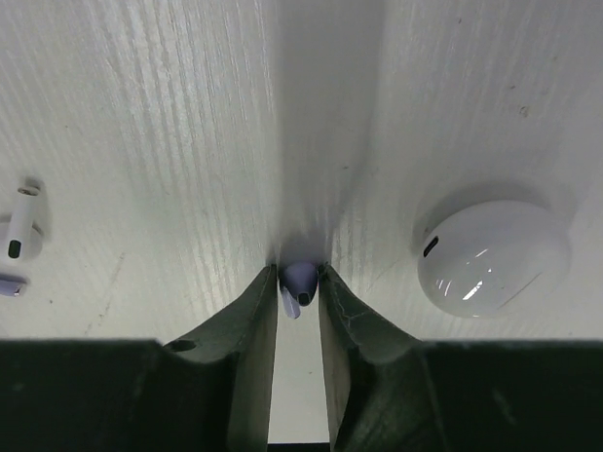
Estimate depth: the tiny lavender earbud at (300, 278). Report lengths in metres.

Roughly 0.139 m from the viewpoint.

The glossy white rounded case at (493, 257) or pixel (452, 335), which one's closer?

Going with the glossy white rounded case at (493, 257).

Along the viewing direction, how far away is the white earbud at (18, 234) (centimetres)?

I'd estimate 12.1 cm.

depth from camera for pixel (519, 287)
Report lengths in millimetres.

Around 127 mm.

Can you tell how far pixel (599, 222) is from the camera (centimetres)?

Estimated at 13.2 cm.

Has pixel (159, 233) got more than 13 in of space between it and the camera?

no

